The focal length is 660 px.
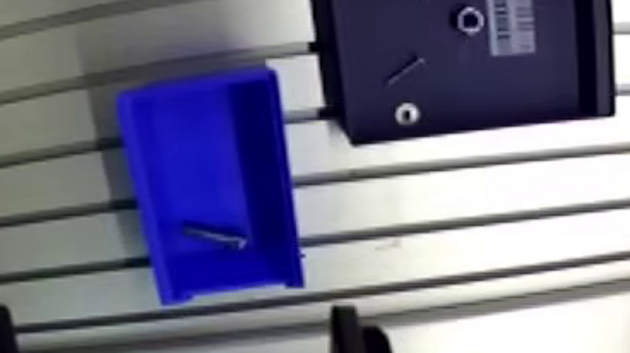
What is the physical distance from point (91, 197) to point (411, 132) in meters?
0.25

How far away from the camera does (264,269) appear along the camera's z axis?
487mm

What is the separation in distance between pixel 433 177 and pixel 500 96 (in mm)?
82

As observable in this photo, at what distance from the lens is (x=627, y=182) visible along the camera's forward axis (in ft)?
1.70

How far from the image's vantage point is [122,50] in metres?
0.46

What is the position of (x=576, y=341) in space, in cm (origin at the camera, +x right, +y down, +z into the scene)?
(24.0, 14.6, 55.2)

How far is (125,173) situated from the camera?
1.602 ft

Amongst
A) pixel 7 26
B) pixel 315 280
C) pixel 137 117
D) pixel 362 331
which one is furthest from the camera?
pixel 315 280

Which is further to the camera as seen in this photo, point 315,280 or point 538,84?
point 315,280

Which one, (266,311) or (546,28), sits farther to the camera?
(266,311)

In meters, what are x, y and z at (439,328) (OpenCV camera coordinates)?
(0.105, 0.126, 0.536)

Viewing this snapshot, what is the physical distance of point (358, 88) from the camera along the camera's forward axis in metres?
0.47

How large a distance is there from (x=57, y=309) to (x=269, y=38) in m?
0.28

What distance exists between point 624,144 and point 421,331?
0.771 ft

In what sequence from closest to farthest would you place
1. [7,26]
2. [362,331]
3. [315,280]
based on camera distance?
[362,331], [7,26], [315,280]

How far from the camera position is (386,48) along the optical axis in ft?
1.53

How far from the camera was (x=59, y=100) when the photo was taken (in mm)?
466

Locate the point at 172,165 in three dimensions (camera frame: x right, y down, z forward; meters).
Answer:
(-0.107, -0.009, 0.485)

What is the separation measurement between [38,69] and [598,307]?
50.8 centimetres

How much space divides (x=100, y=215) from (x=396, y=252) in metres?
0.24

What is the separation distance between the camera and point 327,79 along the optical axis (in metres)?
0.48

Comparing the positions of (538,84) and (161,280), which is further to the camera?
(538,84)

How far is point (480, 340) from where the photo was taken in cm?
54.3
